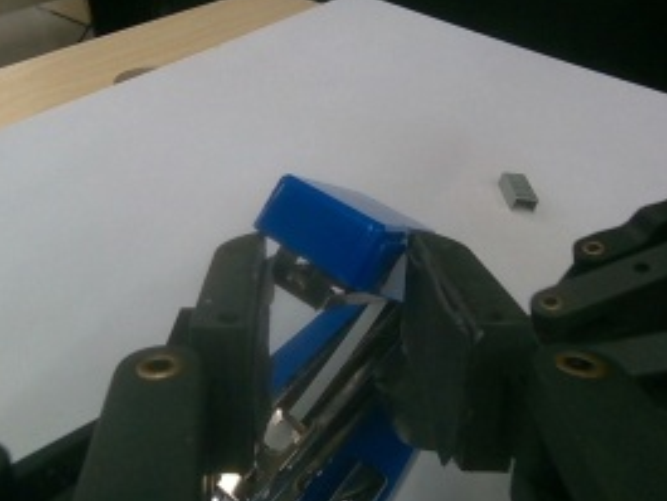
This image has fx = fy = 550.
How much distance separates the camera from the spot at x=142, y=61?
Approximately 0.394 metres.
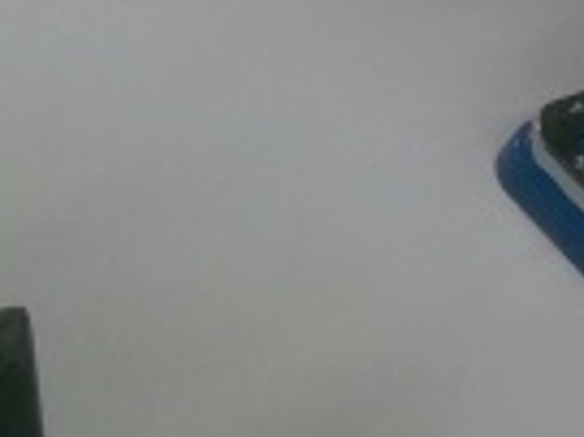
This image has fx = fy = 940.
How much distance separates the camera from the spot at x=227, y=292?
Approximately 0.205 metres.
